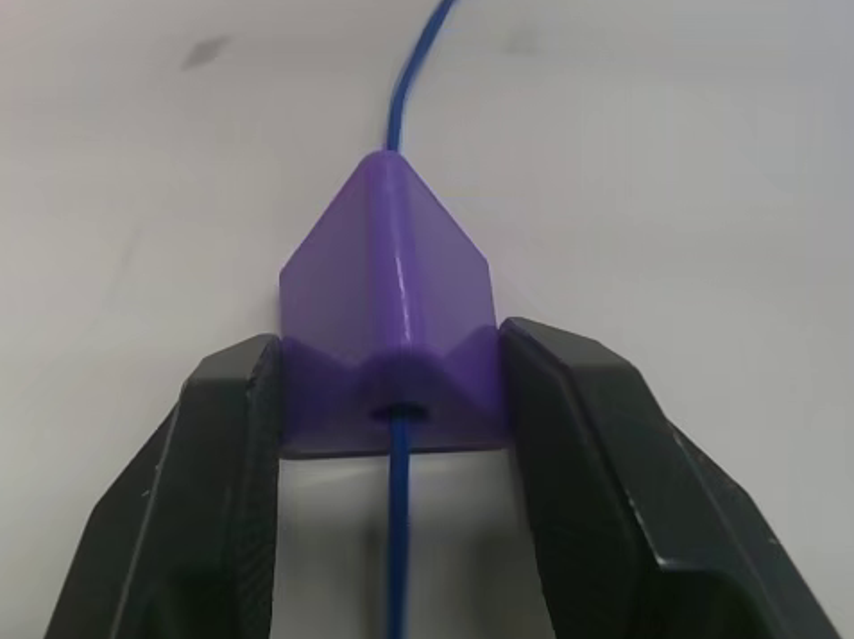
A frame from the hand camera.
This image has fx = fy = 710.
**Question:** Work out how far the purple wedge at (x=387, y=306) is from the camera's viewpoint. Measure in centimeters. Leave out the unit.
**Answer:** 8.1

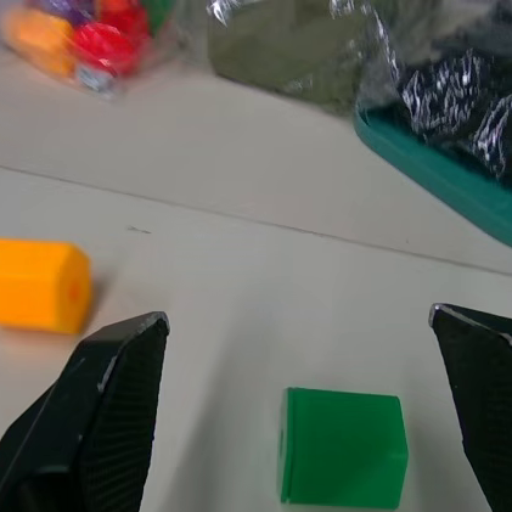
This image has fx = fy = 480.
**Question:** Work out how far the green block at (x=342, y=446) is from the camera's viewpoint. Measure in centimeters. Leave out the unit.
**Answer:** 12.3

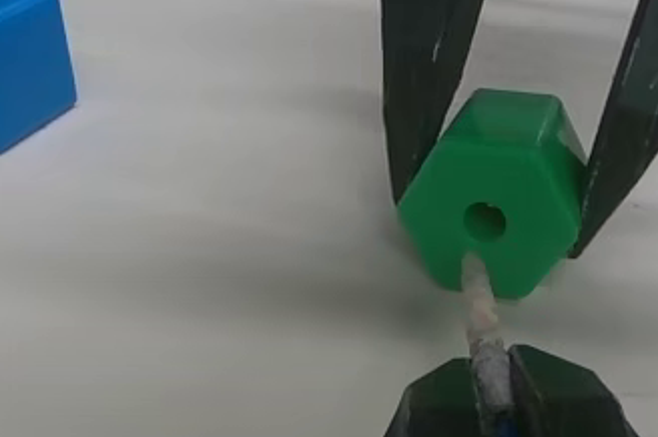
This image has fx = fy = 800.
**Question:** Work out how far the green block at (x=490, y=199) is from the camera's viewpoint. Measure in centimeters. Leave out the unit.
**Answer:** 13.2

